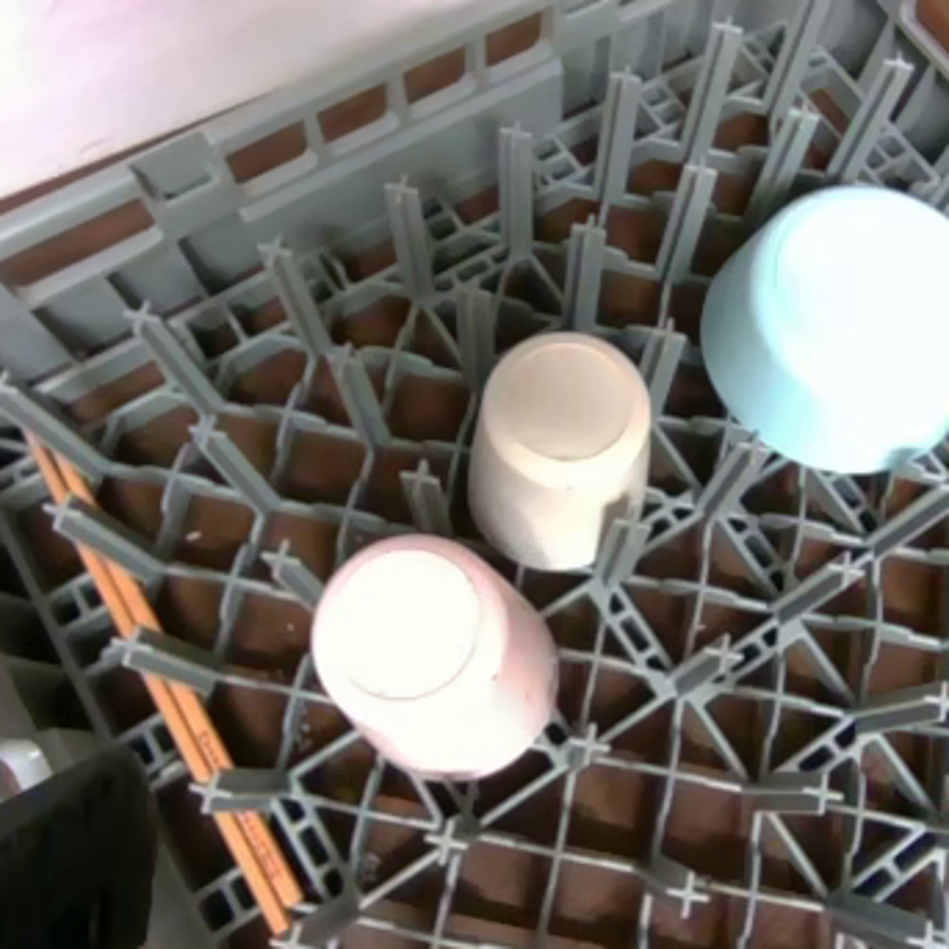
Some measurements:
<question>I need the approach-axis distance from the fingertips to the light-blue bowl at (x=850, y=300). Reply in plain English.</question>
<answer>Still 0.265 metres.</answer>
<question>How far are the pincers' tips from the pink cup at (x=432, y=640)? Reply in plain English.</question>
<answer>0.163 metres.</answer>
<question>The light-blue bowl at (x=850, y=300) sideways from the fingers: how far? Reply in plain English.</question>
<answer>0.099 metres right or so.</answer>
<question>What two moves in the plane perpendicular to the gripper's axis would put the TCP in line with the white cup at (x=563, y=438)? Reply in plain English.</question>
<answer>Shift 0.008 metres left and 0.036 metres down.</answer>
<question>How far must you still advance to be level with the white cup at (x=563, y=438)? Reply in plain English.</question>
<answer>0.207 metres or so.</answer>
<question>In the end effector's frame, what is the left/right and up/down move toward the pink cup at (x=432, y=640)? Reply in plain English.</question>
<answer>Go 0.043 metres left and 0.071 metres down.</answer>
